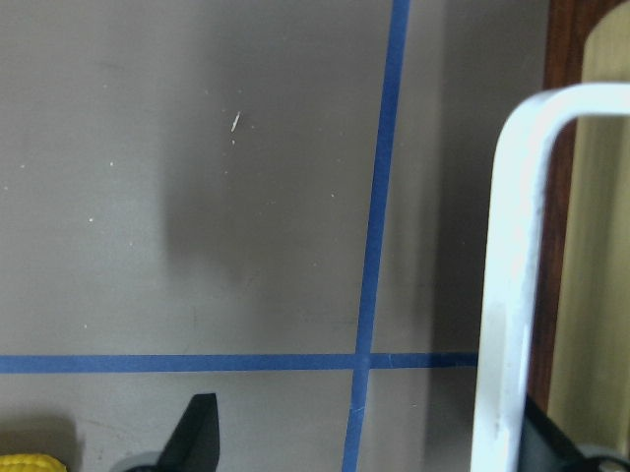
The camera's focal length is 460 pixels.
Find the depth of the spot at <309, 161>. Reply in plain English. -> Judging by eye, the spot at <309, 161> is 25.2 centimetres from the camera.
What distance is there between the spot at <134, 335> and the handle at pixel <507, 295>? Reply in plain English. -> The real-world distance between the spot at <134, 335> and the handle at pixel <507, 295> is approximately 19.5 centimetres.
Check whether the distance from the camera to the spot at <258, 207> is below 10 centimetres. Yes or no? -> no
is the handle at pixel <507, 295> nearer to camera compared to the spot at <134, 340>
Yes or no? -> yes
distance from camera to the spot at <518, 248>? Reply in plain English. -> The spot at <518, 248> sits 13.5 centimetres from the camera.
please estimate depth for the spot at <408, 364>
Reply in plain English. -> The estimated depth of the spot at <408, 364> from the camera is 29.0 centimetres.
